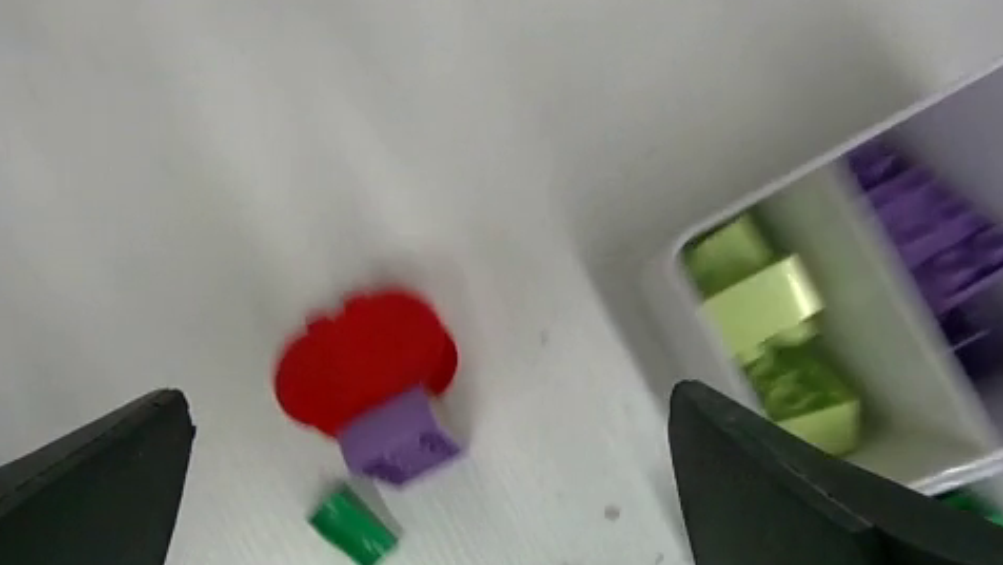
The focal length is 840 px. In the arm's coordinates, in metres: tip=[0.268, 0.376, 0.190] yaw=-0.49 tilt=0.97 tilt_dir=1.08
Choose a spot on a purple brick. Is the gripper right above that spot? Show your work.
Purple brick: at (395, 443)
Going straight down, the gripper lands at: (447, 390)
Gap right in the picture ≈ -0.015 m
Gap up in the picture ≈ -0.016 m
Picture right, in the arm's axes = (cos(yaw), sin(yaw)) = (cos(-0.49), sin(-0.49)) = (0.882, -0.471)
Picture up, in the arm's axes = (-sin(yaw), cos(yaw)) = (0.471, 0.882)
Move = gap right × picture right + gap up × picture up = -0.015 × (0.882, -0.471) + (-0.016) × (0.471, 0.882) = (-0.021, -0.007) m
New position = tip + move = (0.268, 0.376) + (-0.021, -0.007) = (0.247, 0.369) m
Distance to move = √((-0.021)² + (-0.007)²) = 0.022 m
Lined up (within 0.02 m)? 0.022 ≥ 0.02, so no
